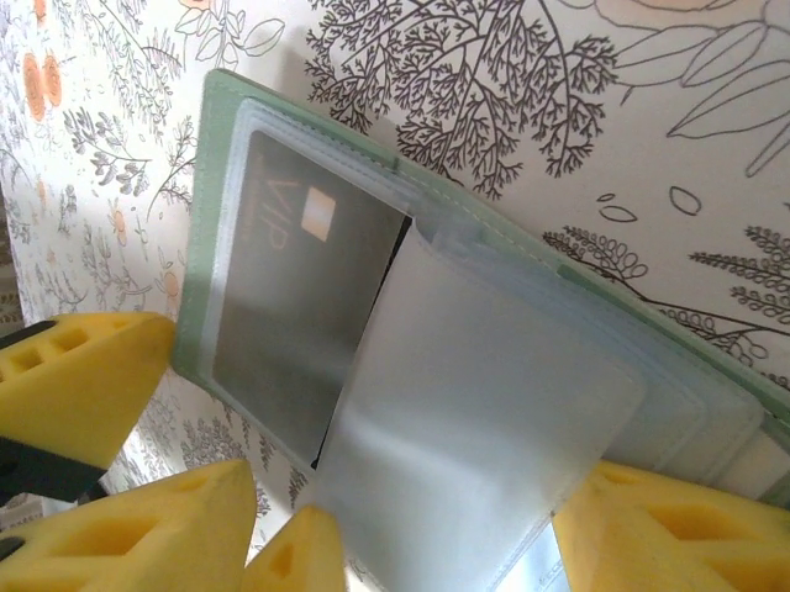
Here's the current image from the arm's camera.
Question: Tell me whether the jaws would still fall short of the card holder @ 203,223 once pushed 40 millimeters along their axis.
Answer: Yes.

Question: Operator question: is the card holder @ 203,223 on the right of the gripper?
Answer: No.

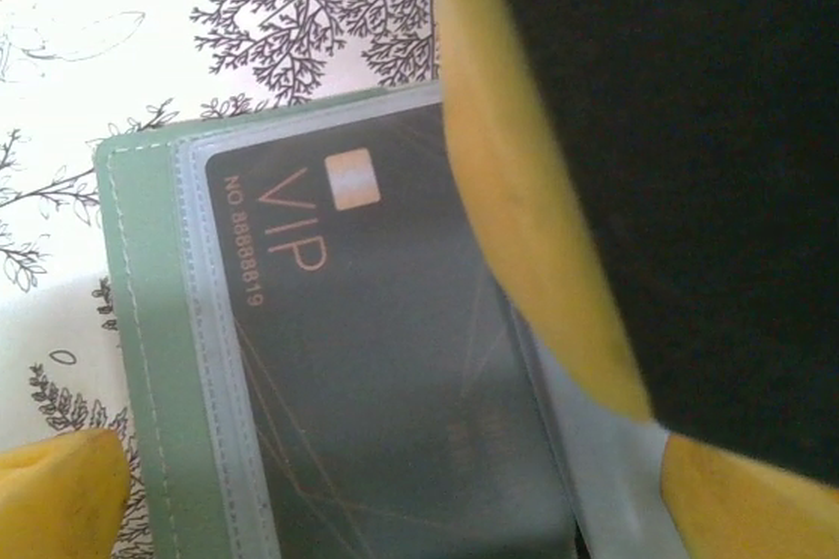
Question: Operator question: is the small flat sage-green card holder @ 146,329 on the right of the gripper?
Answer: No.

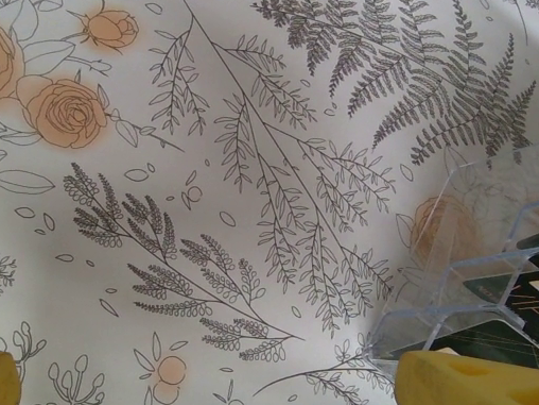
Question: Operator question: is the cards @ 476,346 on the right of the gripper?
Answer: Yes.

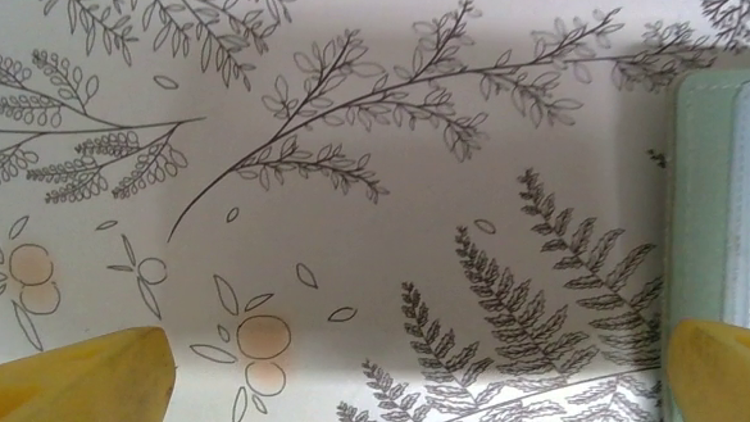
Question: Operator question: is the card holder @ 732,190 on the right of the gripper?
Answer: Yes.

